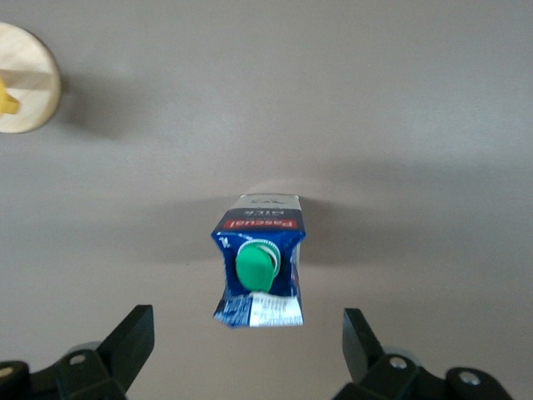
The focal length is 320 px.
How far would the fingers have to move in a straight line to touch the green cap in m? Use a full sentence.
The distance separating the green cap from the fingertips is 0.067 m.
